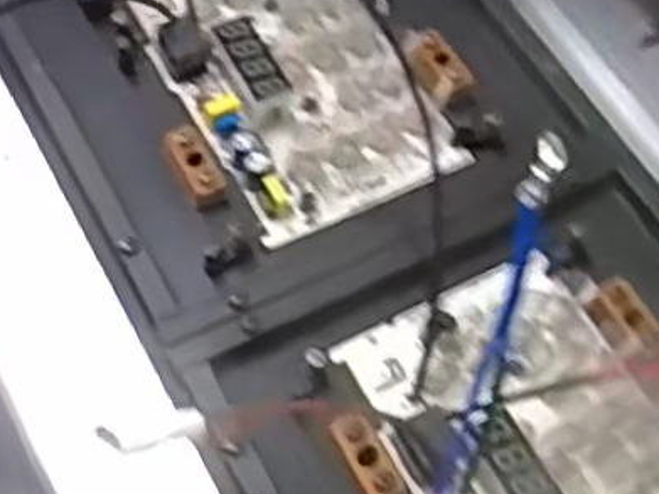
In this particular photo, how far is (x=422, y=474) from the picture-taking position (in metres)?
0.336

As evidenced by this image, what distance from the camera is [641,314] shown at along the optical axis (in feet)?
1.201

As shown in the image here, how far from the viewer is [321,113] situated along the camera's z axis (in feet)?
1.311

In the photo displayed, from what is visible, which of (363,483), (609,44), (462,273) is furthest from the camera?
(609,44)

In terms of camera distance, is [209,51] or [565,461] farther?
[209,51]

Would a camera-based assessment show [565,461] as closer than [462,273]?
Yes

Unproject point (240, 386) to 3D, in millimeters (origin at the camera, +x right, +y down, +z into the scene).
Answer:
(-31, 48, 347)

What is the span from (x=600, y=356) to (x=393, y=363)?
70 millimetres

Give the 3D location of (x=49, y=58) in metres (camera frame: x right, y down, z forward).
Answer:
(-0.109, -0.074, 0.392)

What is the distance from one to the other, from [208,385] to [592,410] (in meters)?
0.128

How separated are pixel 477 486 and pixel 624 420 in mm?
54

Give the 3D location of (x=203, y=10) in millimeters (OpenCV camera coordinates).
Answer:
(-53, -98, 423)

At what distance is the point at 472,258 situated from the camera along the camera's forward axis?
375mm

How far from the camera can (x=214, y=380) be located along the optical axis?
1.114 ft

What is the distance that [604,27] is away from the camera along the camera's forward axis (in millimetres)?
431

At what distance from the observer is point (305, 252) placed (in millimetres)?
371

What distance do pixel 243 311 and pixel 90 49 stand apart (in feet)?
0.435

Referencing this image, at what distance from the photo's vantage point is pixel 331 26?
41.7cm

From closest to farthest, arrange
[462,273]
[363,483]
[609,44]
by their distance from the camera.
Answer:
[363,483] → [462,273] → [609,44]

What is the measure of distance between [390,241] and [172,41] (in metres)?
0.118

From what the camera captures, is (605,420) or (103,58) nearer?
(605,420)

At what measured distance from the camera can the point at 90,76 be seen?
1.299 ft
